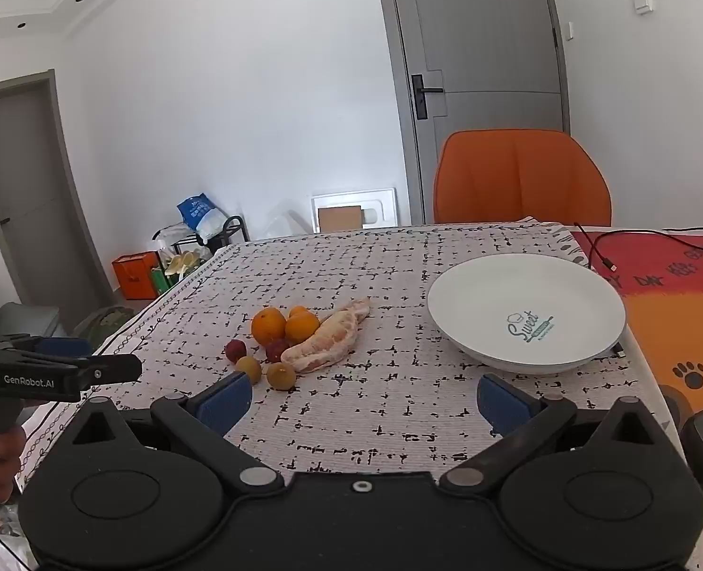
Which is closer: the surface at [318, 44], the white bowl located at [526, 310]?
The white bowl located at [526, 310].
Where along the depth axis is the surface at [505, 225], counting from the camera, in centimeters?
It's about 58.4 cm away.
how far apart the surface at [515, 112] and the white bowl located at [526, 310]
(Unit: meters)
I'd say 1.546 m.
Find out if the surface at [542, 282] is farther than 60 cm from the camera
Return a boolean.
False
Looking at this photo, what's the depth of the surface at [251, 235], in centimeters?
Maybe 211.4 cm.
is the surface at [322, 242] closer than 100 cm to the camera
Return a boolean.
True
